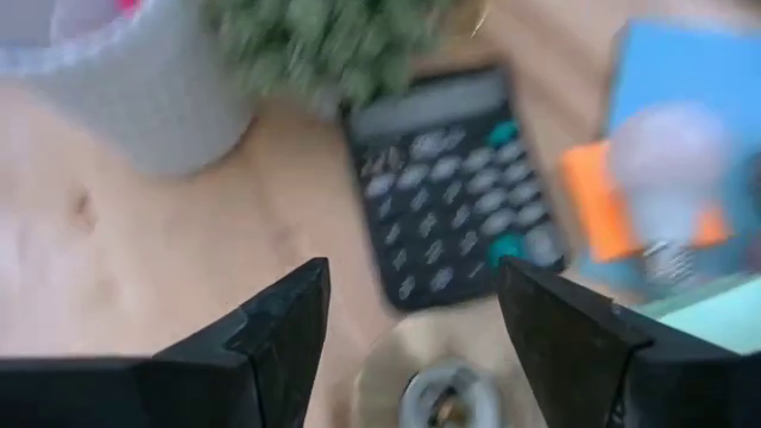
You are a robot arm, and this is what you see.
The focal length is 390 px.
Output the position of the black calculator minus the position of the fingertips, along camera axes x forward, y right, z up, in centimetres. (13.9, 3.3, 3.6)
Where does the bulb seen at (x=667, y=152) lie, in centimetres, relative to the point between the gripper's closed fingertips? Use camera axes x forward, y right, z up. (12.0, 16.0, 5.5)
